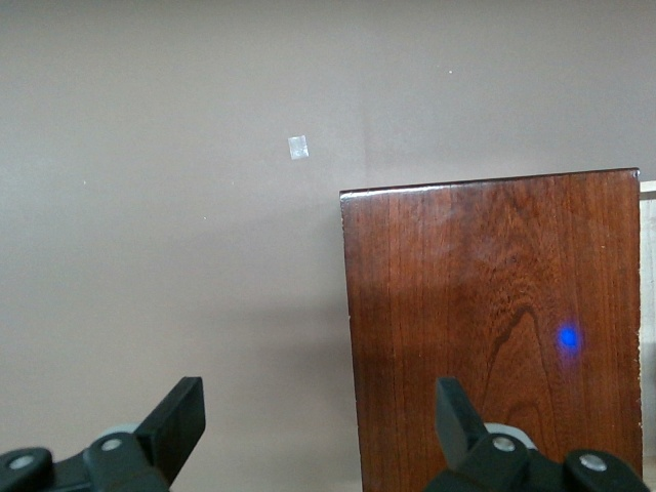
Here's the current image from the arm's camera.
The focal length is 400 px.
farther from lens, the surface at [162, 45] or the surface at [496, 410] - the surface at [162, 45]
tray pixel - not in the image
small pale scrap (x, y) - [299, 148]
